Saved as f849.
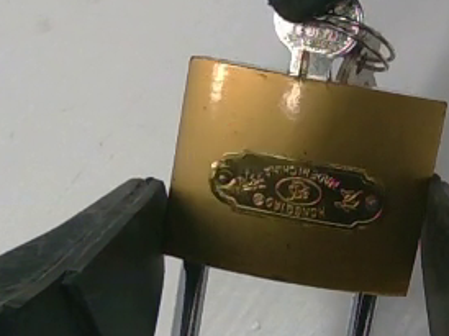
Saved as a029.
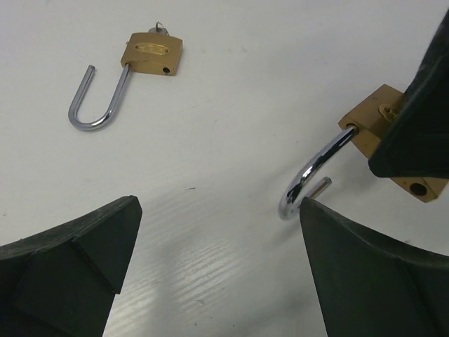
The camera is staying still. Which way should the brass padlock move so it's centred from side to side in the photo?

Right

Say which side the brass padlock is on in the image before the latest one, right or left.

Right

